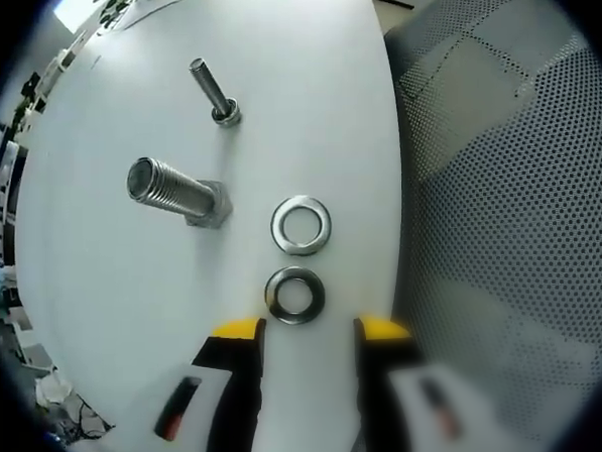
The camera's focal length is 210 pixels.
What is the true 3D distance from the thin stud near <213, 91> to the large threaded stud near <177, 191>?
6.5 centimeters
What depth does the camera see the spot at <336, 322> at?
12.2 centimeters
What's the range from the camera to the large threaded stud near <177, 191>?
8.2 centimeters
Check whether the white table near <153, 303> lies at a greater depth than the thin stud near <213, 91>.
Yes
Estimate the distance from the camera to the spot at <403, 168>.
14.7 centimeters
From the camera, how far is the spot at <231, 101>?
12.3 centimeters
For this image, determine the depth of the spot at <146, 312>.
12.8 centimeters
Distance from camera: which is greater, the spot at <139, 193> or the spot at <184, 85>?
The spot at <184, 85>
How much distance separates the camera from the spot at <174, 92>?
14.4 centimeters
